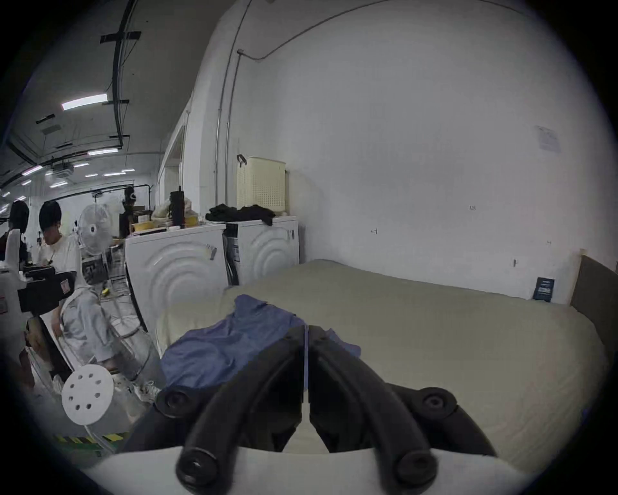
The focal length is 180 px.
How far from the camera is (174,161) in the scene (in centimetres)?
334.6

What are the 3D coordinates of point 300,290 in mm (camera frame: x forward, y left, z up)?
(897, 44, -212)

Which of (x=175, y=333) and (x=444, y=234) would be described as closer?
(x=175, y=333)

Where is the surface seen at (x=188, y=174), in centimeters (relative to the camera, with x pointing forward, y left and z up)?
(179.8, 146.6, 89.2)

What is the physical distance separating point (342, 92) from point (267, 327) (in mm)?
1671

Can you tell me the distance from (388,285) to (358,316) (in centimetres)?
38.5

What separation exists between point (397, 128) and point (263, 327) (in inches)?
52.80

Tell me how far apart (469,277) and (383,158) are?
0.930m

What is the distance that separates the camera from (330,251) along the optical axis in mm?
1453

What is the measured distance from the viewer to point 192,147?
1.642 m

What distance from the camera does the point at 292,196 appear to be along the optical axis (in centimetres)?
163.7

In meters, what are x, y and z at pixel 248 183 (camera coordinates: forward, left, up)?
(1.311, 0.467, 0.495)

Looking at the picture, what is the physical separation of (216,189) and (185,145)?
108.4 centimetres

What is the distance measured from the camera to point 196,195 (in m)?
1.642

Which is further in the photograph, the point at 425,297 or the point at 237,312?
the point at 425,297

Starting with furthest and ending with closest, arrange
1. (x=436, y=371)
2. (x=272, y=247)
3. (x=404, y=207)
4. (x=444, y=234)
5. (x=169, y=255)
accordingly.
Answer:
(x=272, y=247), (x=404, y=207), (x=444, y=234), (x=169, y=255), (x=436, y=371)

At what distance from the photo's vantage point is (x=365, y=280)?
101.6 cm

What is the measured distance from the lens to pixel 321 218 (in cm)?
147.0

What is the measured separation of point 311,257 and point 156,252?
1.190 meters

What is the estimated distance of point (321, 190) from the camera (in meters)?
1.425

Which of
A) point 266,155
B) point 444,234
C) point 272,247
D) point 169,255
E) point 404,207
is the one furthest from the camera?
point 266,155

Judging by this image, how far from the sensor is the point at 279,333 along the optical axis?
56.0 cm

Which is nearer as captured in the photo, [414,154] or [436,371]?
[436,371]
